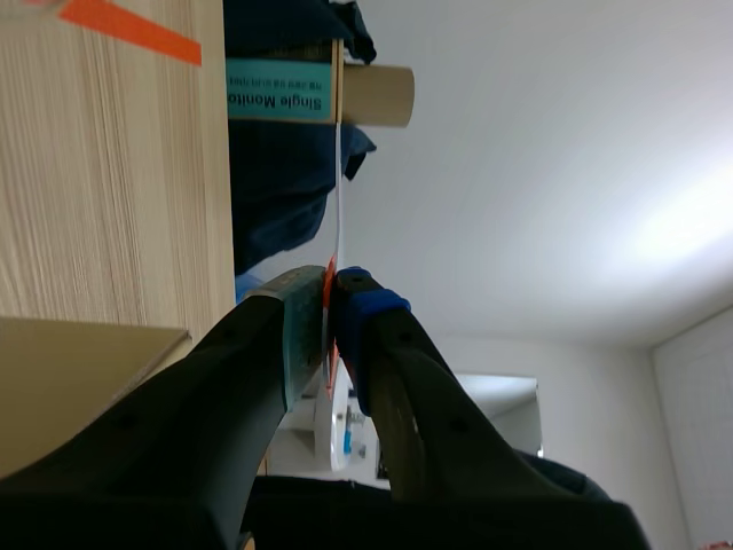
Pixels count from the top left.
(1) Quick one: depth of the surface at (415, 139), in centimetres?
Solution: 123.5 centimetres
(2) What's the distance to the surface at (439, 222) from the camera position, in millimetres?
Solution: 1577 millimetres
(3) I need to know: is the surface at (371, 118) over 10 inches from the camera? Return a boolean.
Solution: true
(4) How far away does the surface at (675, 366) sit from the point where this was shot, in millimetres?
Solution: 2204 millimetres
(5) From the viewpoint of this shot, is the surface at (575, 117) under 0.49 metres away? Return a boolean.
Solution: false
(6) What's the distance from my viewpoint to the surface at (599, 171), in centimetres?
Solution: 126.5 centimetres
